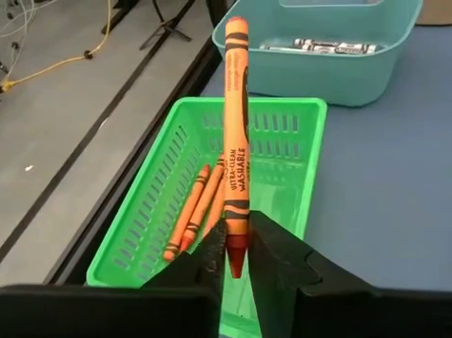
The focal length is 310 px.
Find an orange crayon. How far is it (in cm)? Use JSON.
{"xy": [179, 228], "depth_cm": 23.0}
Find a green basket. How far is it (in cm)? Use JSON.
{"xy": [286, 119], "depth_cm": 21.8}
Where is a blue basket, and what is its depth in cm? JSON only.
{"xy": [343, 79], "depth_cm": 23.3}
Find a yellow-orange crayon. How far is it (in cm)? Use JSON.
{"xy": [205, 198], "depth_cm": 24.0}
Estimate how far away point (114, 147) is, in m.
1.602
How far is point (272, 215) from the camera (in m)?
0.224
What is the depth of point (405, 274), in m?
0.178
